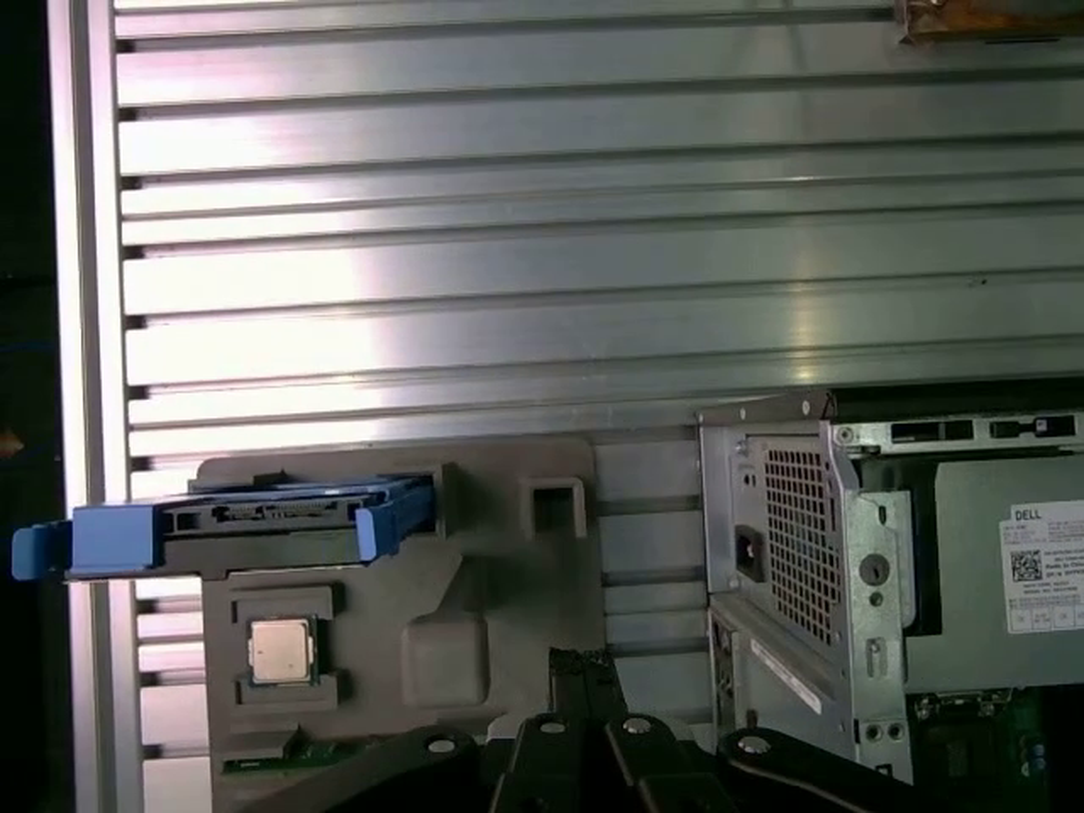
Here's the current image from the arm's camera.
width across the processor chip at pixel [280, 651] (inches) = 1.3
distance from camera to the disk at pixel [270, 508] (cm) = 22.0
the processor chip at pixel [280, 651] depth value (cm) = 34.9
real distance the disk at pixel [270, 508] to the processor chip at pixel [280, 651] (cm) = 16.6
